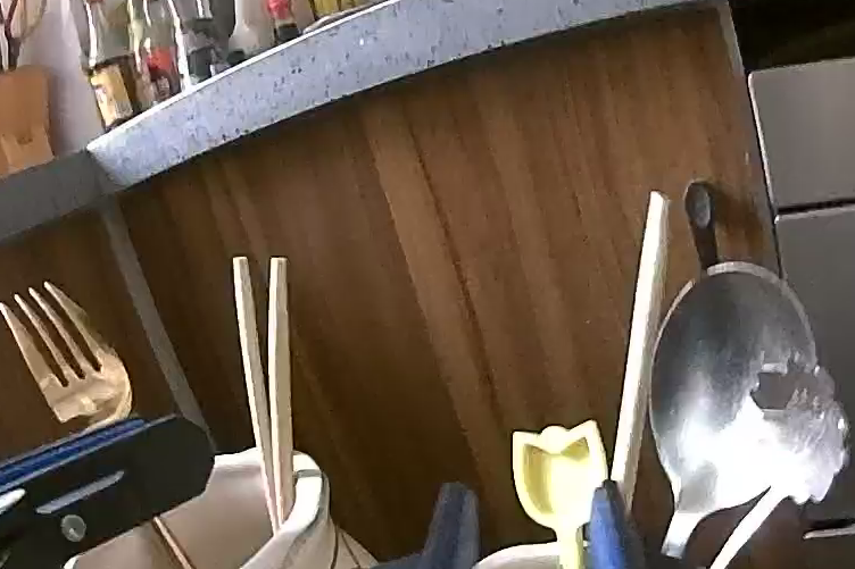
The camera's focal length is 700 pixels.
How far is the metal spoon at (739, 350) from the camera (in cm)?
14.4
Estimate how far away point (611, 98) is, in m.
0.352
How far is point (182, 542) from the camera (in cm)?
18.5
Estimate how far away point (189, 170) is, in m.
0.453
